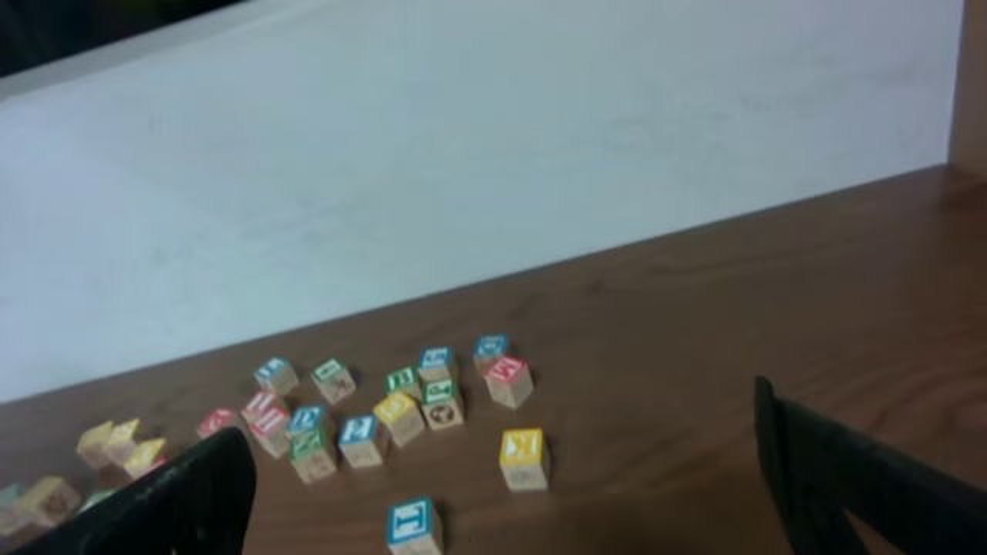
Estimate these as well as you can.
Q: Is the gripper currently to the right of the yellow block at (522,446), so that it must move left?
A: No
Q: From the tips of the fingers, how far forward along the approach axis is the yellow block at (522,446)? A rough figure will do. Say it as you would aloud.
A: Twenty-one centimetres
